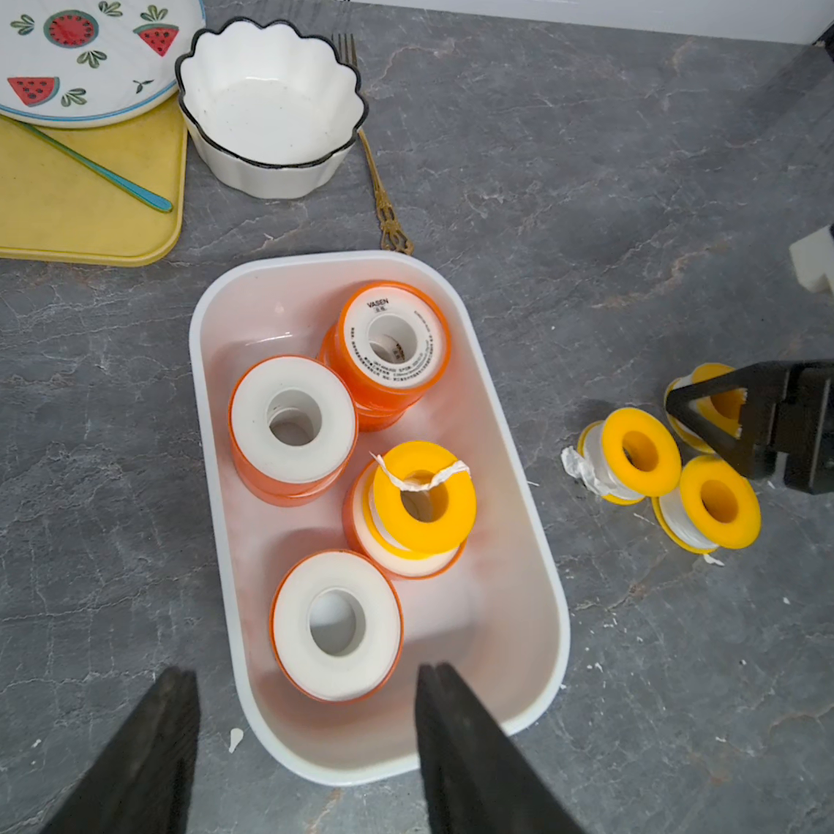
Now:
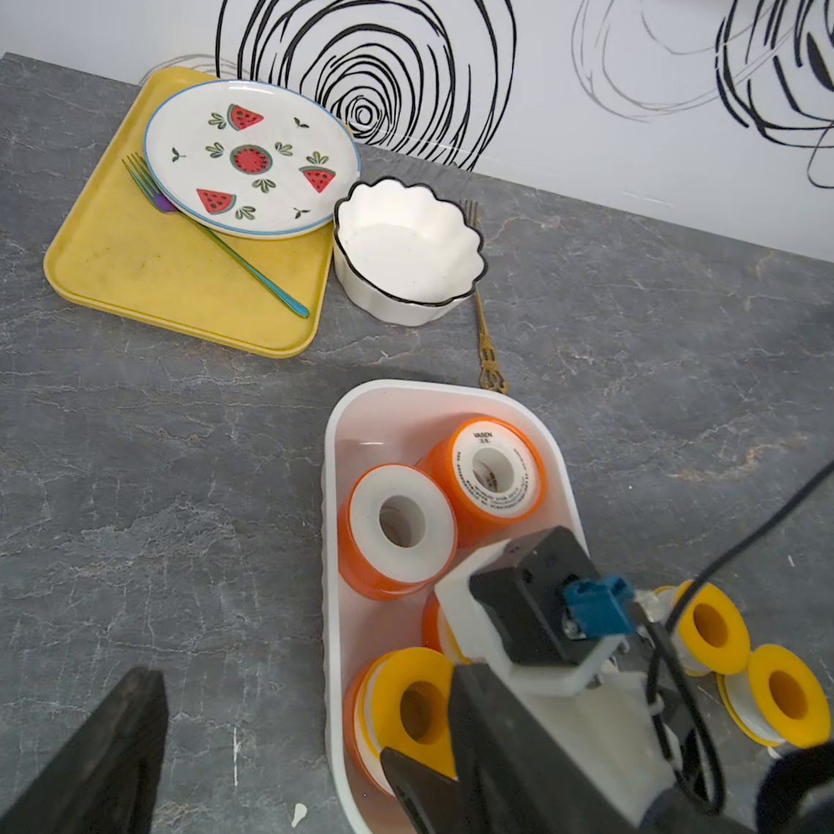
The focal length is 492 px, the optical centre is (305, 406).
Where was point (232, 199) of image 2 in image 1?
[54, 83]
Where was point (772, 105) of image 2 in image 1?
out of view
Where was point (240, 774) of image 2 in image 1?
hidden
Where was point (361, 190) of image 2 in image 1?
[207, 41]
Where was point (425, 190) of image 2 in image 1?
[285, 28]
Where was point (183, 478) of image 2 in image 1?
[52, 424]
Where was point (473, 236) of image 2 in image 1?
[349, 75]
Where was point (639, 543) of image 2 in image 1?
[566, 384]
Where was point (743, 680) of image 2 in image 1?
[676, 497]
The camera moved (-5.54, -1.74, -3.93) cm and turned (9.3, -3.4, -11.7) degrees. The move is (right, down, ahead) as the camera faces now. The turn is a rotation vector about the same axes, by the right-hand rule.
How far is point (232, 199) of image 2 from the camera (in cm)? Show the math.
Match in image 1: (54, 83)
Lens distortion: small, but non-square pixels can throw off triangulation
Depth by eye ≈ 45.6 cm
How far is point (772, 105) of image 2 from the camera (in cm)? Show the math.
Match in image 1: out of view, so can't triangulate
Depth by eye ≈ 51.6 cm
